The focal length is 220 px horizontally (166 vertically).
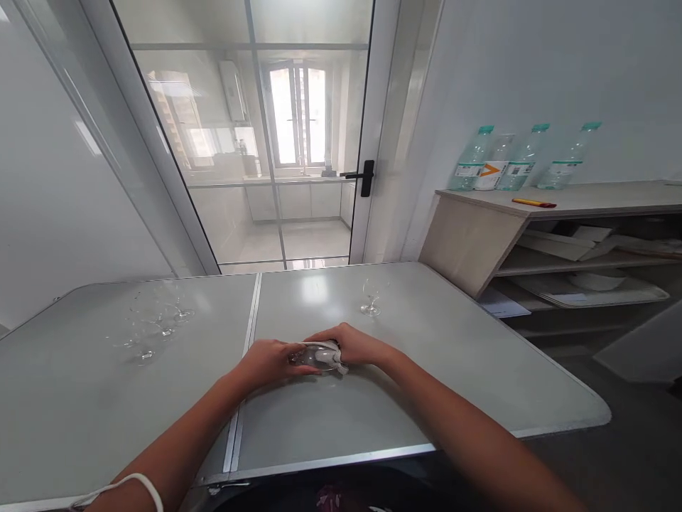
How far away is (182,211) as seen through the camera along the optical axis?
806mm

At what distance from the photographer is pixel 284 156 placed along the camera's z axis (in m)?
2.877

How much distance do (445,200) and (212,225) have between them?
65.97 inches

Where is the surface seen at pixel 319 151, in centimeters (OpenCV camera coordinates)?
(-28.8, -176.5, 282.0)

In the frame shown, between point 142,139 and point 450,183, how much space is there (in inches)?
39.75

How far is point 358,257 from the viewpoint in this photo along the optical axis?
3.872 feet

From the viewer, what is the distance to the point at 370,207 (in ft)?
3.199

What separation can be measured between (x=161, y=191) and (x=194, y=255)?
0.392 m

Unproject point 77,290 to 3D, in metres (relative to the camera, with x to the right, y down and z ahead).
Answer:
(-0.893, 0.158, 0.621)

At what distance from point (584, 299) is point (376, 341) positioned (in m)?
0.927

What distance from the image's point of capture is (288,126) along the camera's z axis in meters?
2.608

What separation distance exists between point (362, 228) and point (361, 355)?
77.1cm

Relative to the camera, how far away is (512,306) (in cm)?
84.2

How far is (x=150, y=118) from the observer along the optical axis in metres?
0.607

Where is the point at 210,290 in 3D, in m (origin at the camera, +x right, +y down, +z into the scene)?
(-0.792, 0.279, 1.242)

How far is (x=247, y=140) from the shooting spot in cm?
215.5

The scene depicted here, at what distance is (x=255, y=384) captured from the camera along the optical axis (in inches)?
12.80

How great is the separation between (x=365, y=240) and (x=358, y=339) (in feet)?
2.498
